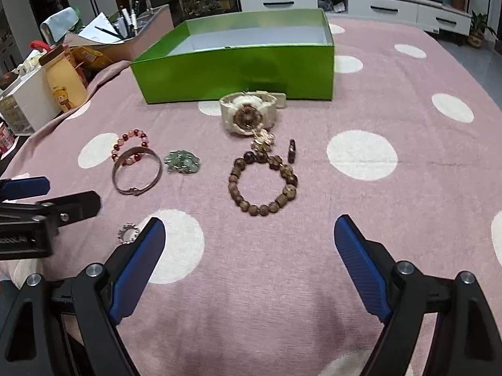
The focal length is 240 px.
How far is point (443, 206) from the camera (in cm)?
16.3
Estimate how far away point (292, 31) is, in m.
0.415
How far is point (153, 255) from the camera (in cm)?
9.6
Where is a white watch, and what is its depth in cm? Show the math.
Pixel: (247, 111)
Opposite edges: (221, 115), (276, 112)
Size in pixels = √((276 − 221)² + (115 − 112)²) = 55 px
Actual size ≈ 5.8 cm
Depth = focal length × actual size ÷ size in pixels = 240 × 5.8 ÷ 55 = 25.3 cm
